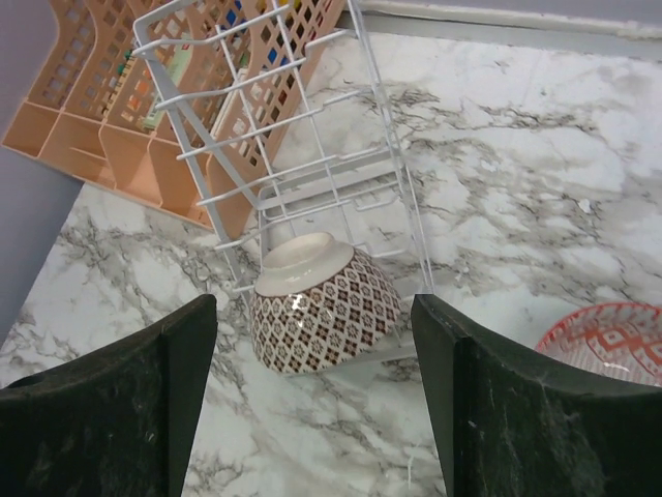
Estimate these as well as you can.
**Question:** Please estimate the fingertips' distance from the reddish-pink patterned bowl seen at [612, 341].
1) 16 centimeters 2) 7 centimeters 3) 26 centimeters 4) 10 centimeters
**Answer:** 3

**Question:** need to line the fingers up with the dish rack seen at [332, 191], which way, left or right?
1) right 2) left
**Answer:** 1

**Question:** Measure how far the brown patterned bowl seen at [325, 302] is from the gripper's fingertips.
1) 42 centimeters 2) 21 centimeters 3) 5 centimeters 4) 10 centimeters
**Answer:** 4

